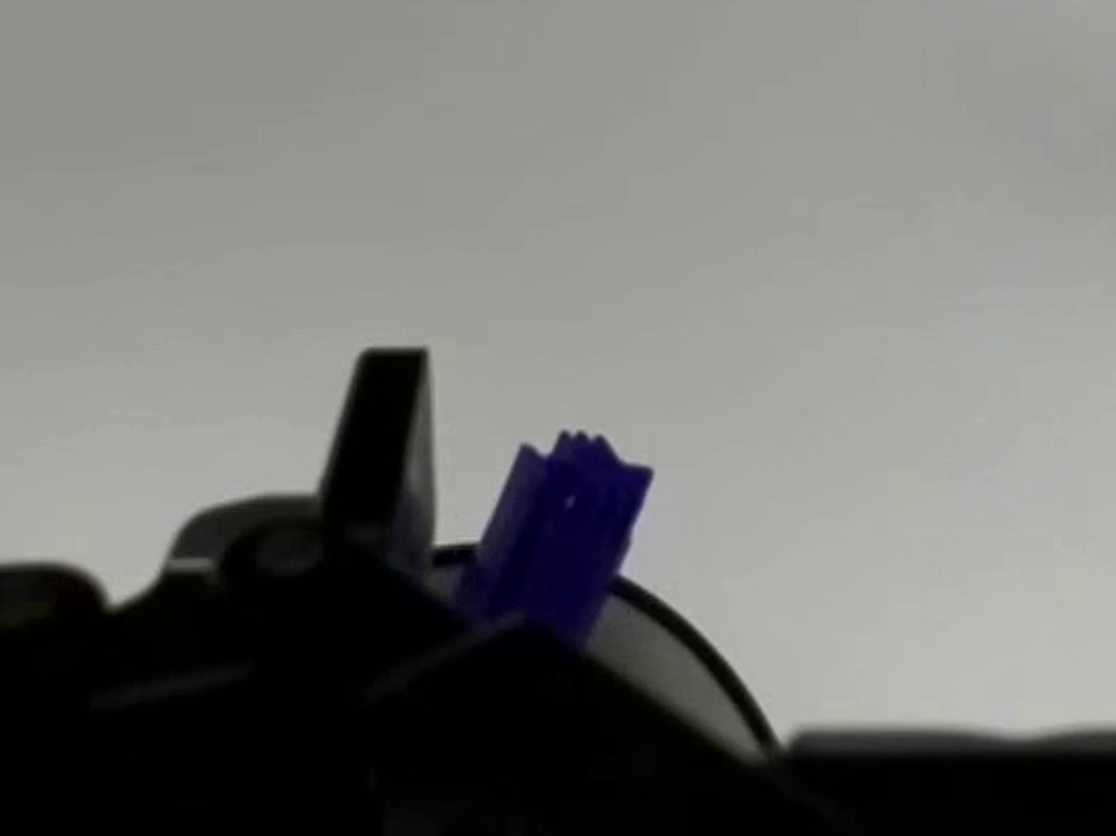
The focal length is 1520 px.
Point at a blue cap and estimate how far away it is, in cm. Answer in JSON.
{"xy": [556, 532], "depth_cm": 18.9}
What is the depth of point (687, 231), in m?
0.352
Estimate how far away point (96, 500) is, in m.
0.268
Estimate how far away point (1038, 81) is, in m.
0.431
